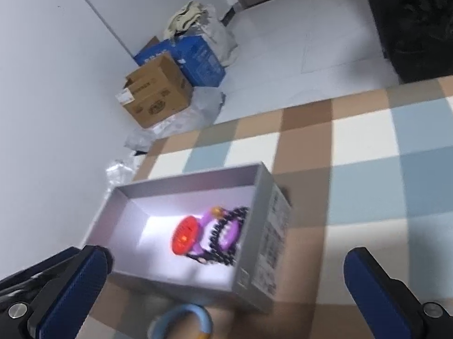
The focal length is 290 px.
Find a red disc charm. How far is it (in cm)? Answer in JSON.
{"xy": [186, 231], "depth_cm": 26.7}
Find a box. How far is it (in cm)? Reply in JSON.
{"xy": [140, 215], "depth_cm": 32.1}
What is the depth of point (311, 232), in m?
0.214
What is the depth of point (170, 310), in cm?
21.9
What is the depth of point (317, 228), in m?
0.213
